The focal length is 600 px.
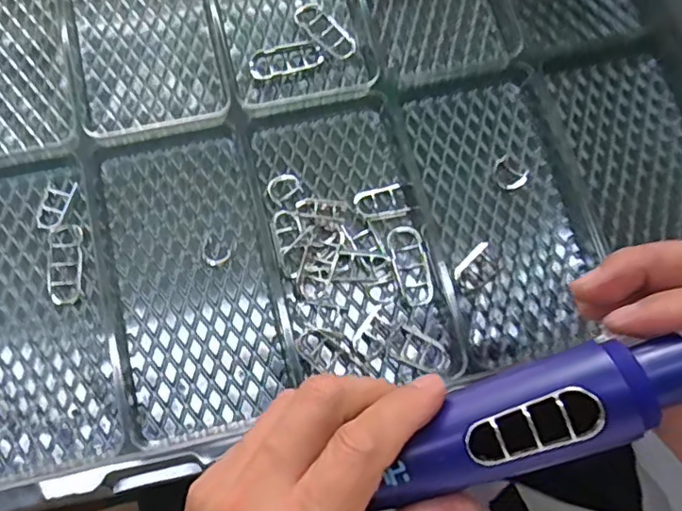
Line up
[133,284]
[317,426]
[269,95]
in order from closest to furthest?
[317,426] < [133,284] < [269,95]

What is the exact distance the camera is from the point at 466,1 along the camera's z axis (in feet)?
1.517

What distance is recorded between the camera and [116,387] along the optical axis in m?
0.360

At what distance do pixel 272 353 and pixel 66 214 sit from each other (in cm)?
16.4

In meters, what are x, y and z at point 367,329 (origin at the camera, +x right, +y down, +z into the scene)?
(0.015, 0.047, 0.392)

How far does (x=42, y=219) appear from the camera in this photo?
1.235 ft

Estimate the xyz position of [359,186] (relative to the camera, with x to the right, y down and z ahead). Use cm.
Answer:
(1.1, -4.8, 41.6)

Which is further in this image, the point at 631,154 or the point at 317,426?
the point at 631,154

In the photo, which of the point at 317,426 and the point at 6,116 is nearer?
the point at 317,426

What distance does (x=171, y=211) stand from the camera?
0.393 metres

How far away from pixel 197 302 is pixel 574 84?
1.024 feet

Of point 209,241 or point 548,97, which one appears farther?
point 548,97

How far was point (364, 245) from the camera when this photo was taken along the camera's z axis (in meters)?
0.409

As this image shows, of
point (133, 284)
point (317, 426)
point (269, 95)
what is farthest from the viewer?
point (269, 95)

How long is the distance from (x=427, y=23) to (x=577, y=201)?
0.169m

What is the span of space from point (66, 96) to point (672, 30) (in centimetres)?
43.8

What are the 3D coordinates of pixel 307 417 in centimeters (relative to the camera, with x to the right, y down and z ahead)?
(-1.3, 6.0, 22.6)

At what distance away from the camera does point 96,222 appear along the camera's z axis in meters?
0.380

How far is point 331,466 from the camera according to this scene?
0.212m

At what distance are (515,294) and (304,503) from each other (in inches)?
9.86

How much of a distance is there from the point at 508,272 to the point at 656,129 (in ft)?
0.504

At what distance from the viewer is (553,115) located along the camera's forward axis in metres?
0.442

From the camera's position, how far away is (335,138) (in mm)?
421
